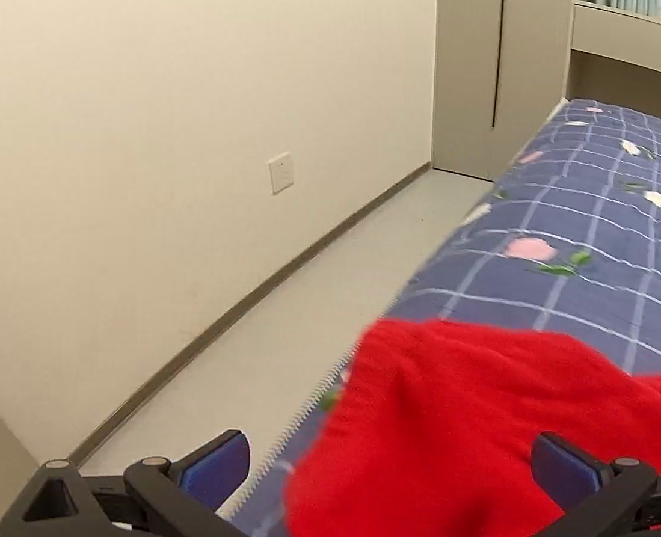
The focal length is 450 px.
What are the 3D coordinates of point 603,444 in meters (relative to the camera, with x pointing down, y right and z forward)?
(0.084, 0.132, 0.176)

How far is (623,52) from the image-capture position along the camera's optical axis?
1.217 metres

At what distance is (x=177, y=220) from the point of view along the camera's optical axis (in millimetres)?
934

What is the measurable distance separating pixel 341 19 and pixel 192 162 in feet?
2.054

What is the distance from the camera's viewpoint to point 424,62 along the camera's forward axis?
1.589 metres

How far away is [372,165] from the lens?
1513mm

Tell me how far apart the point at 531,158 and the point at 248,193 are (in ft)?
2.241

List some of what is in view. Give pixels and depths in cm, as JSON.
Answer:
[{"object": "socket plate", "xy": [280, 174], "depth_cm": 116.5}, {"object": "blue checked quilt", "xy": [658, 248], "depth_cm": 36.5}, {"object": "red pants", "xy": [507, 410], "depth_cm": 19.7}]

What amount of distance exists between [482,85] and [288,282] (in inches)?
43.10

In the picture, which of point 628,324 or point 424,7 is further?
point 424,7

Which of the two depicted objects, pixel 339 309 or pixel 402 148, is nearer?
pixel 339 309

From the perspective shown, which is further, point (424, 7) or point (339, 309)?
point (424, 7)

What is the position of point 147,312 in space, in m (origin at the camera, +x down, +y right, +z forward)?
(0.085, -0.403, 0.921)

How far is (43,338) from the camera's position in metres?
0.717

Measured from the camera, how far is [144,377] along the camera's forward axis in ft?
3.099

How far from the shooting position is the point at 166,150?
2.833 feet

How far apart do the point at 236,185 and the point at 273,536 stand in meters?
0.949

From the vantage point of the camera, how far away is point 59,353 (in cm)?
75.0
